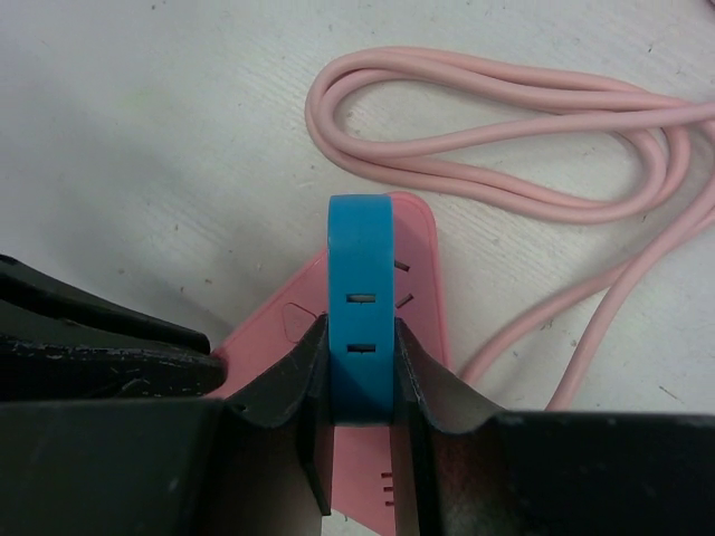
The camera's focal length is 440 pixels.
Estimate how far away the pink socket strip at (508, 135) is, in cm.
20.1
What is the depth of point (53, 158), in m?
0.236
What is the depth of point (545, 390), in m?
0.209
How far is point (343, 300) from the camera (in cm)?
10.9
